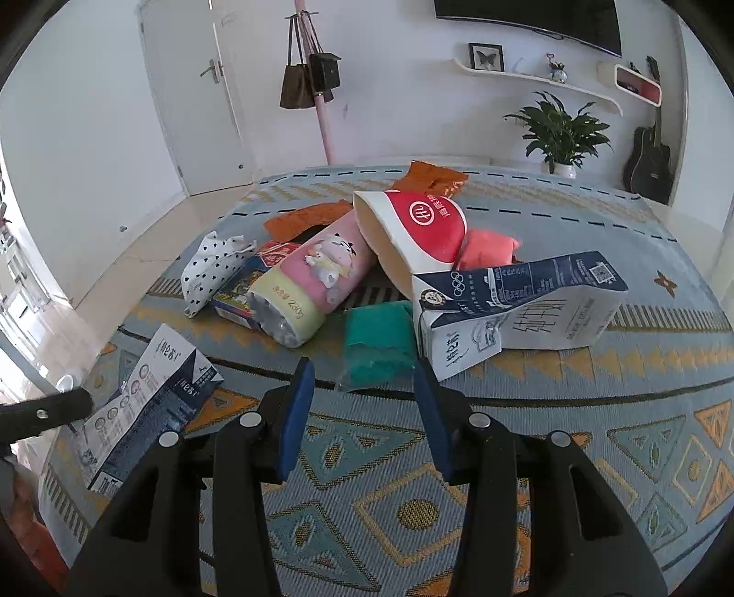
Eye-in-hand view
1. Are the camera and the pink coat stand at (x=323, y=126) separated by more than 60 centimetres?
Yes.
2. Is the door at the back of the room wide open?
No, the door is closed.
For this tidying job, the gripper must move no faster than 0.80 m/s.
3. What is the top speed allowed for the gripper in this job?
0.80 m/s
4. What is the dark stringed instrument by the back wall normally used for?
Playing music
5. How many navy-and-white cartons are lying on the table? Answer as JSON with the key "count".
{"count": 2}
